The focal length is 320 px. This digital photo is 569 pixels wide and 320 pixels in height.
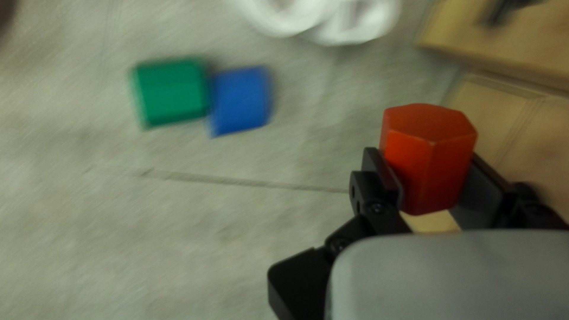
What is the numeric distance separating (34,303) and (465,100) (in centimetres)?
42.7

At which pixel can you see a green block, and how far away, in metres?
[172, 92], 0.189 metres

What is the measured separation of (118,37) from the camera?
19.5cm

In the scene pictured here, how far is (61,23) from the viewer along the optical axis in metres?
0.180

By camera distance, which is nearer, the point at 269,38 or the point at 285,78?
the point at 269,38

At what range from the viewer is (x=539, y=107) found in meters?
0.262

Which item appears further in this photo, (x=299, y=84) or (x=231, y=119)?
(x=299, y=84)

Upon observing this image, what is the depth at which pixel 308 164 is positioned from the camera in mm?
305

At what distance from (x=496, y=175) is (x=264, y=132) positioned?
0.583 feet

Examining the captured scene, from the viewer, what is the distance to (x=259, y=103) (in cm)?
21.9

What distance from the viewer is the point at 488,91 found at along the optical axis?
300 millimetres

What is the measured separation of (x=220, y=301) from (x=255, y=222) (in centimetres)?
10.7

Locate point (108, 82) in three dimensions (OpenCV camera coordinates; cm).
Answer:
(-11.4, -5.0, 20.4)

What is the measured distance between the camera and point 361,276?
2.84 inches

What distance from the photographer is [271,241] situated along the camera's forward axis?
1.096ft

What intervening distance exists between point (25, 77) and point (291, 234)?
0.844ft

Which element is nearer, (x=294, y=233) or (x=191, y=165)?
(x=191, y=165)

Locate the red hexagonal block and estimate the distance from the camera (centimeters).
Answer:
(427, 156), 13.1 centimeters

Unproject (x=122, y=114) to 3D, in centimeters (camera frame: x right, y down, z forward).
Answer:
(-11.1, -3.2, 21.7)
